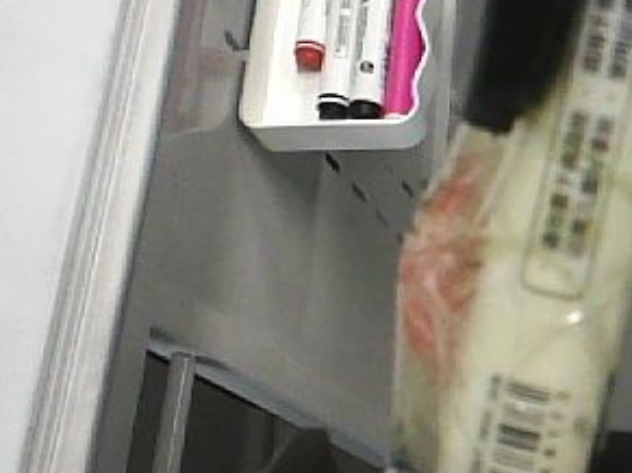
<question>Tell me if the surface at x=335, y=131 is beyond 0.3m from the camera.
[A] No [B] Yes</question>
<answer>[B]</answer>
<question>Tell me if the surface at x=400, y=378 is beyond 0.06m from the camera.
[A] Yes [B] No</question>
<answer>[A]</answer>
<question>Tell me if the surface at x=35, y=287 is beyond 0.41m from the camera.
[A] No [B] Yes</question>
<answer>[A]</answer>
<question>Tell me if the surface at x=177, y=11 is beyond 0.8m from the camera.
[A] Yes [B] No</question>
<answer>[B]</answer>
<question>Tell me if the marker at x=413, y=5 is beyond 0.21m from the camera.
[A] No [B] Yes</question>
<answer>[B]</answer>
<question>Tell me if the surface at x=1, y=400 is beyond 0.7m from the camera.
[A] No [B] Yes</question>
<answer>[A]</answer>
<question>Can you measure the surface at x=400, y=378 to the marker at x=413, y=5?
[A] 0.225m [B] 0.124m [C] 0.407m</question>
<answer>[C]</answer>
